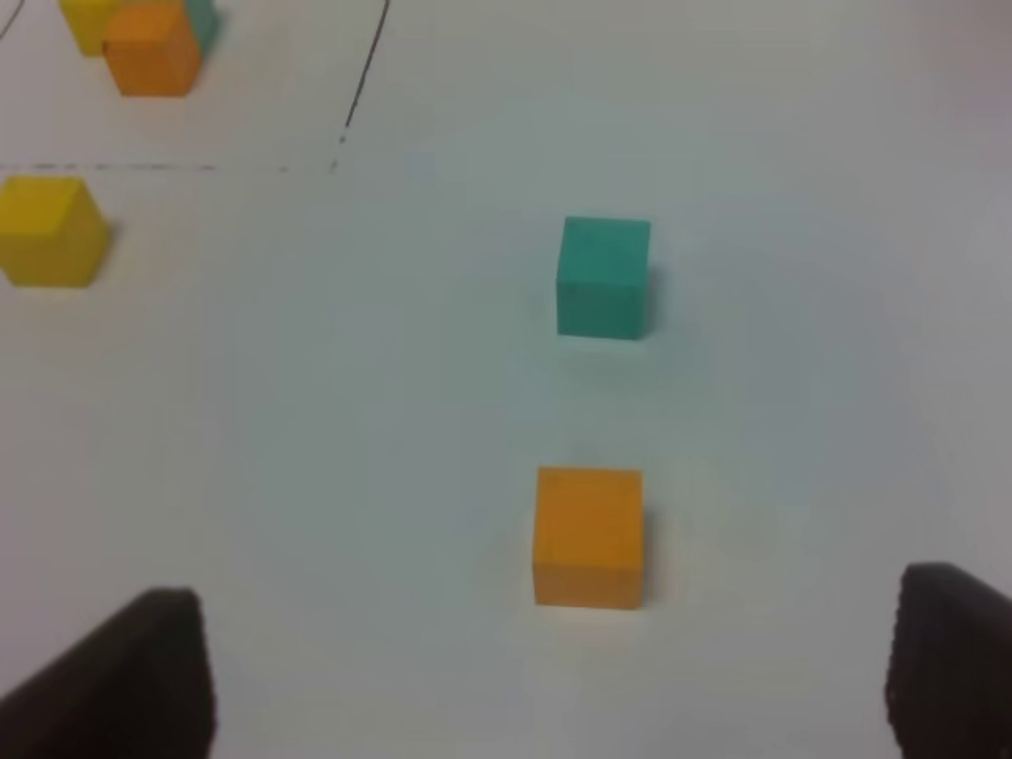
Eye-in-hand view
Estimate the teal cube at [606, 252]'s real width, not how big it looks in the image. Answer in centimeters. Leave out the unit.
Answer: 4.0
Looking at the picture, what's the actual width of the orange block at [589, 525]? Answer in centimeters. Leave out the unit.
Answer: 3.9
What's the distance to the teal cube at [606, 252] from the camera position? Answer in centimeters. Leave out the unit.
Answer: 43.8
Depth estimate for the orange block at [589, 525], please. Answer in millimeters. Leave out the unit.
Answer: 356
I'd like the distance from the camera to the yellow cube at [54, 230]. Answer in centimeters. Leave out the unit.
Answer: 46.6
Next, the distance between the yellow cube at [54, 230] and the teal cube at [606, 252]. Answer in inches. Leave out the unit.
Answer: 10.4
